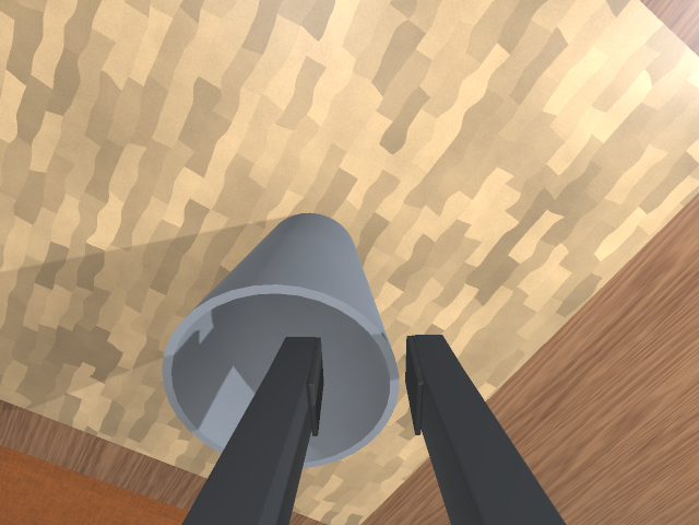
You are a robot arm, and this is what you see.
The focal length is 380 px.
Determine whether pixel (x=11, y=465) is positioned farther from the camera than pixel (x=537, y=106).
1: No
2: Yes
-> 2
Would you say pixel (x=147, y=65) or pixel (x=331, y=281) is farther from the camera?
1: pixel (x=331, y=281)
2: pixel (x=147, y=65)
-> 2
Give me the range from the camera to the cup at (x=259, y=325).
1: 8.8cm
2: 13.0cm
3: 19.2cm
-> 3
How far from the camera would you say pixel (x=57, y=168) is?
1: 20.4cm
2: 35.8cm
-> 1
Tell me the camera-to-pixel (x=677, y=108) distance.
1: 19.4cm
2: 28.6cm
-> 1
